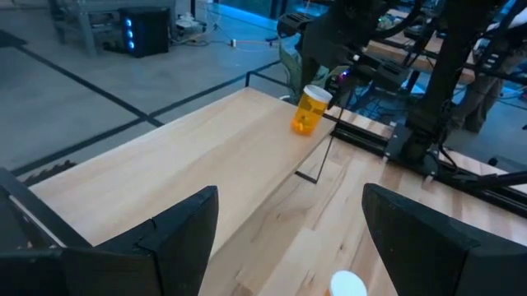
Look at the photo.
1. From the wrist camera, does the orange bottle at (310, 110) show up left or right of the gripper?
(a) right
(b) left
a
2. Let me know the depth of the orange bottle at (310, 110).
(a) 15.6 inches
(b) 25.4 inches
a
